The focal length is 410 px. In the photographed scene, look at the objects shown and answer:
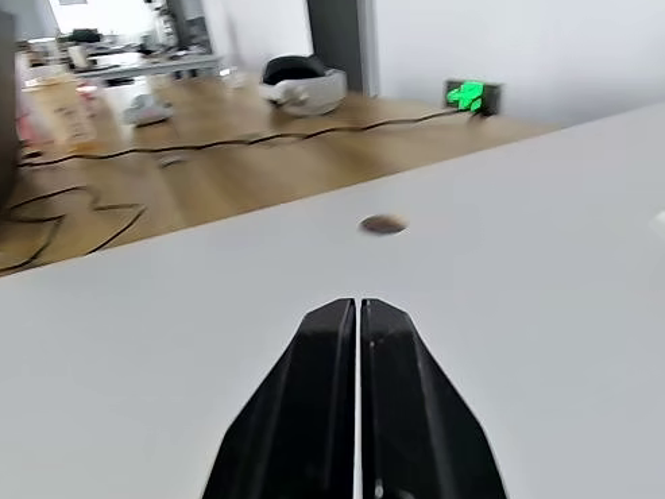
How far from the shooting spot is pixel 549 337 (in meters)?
0.245

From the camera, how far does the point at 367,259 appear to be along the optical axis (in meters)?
0.362

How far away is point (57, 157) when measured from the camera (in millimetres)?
811

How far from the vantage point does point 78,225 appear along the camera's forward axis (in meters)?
0.510

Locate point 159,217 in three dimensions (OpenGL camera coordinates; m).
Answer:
(-0.201, 0.035, -0.509)

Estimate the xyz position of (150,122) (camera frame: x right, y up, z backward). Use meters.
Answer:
(-0.410, 0.285, -1.011)

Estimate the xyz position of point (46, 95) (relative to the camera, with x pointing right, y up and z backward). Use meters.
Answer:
(-0.488, 0.261, -0.781)

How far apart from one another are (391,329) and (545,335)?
21.5 cm

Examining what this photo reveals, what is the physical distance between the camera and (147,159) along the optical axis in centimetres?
74.6

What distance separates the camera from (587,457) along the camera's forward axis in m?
0.174

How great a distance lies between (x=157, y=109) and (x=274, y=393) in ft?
3.580

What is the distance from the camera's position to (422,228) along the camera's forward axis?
1.334 feet

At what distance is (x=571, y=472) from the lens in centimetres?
17.0

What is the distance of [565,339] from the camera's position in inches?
9.49
